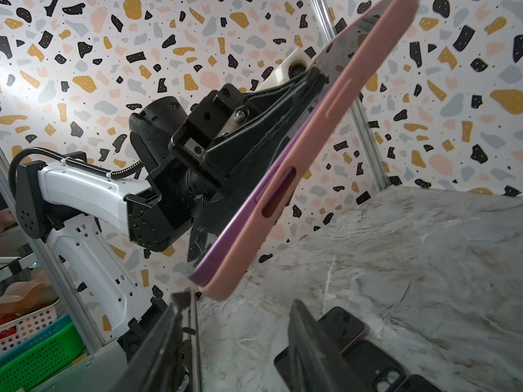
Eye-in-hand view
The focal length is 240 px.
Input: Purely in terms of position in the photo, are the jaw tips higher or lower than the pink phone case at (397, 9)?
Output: lower
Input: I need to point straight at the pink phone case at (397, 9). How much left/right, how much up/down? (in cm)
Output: 6.6 centimeters right, then 10.0 centimeters up
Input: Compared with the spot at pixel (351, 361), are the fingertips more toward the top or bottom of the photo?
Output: top
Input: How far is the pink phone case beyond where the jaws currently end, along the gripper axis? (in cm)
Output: approximately 5.1 centimeters
